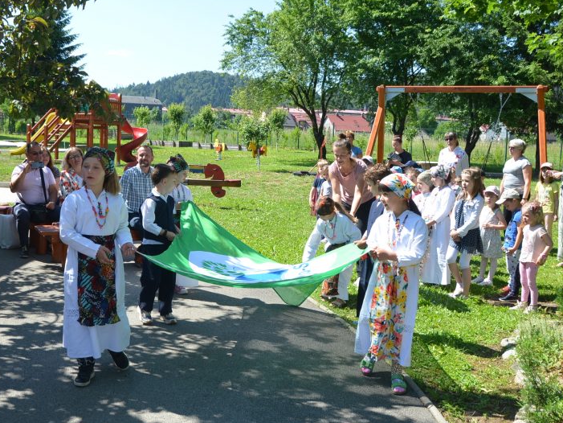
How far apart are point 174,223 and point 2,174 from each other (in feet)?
58.1

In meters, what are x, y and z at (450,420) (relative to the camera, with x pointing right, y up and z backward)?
(1.35, -1.68, -5.22)

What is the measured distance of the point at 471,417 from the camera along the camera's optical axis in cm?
528

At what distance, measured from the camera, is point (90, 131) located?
79.3 feet

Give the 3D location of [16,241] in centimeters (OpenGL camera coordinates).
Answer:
(-457, -52, -1059)

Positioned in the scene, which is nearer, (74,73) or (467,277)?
(74,73)

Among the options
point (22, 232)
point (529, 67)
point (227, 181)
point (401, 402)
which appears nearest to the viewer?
point (401, 402)

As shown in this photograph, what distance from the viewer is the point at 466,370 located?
6.28m

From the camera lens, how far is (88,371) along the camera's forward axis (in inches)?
215

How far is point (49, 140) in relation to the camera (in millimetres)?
26451

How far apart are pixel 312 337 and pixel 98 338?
8.36 ft

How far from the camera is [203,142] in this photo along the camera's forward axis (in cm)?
6355

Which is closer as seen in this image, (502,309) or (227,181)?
(502,309)

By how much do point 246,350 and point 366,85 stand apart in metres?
31.8

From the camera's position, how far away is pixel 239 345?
6717 mm

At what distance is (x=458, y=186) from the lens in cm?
1004

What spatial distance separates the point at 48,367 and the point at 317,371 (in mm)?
2532

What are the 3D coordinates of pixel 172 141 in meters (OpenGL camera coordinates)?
(-10.77, 6.85, -61.41)

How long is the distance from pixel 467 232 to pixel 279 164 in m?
26.4

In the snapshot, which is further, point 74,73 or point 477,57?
point 477,57

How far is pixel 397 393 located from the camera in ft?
18.5

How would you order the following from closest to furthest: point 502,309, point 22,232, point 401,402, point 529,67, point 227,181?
point 401,402 → point 502,309 → point 22,232 → point 227,181 → point 529,67

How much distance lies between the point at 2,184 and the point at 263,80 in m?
20.9
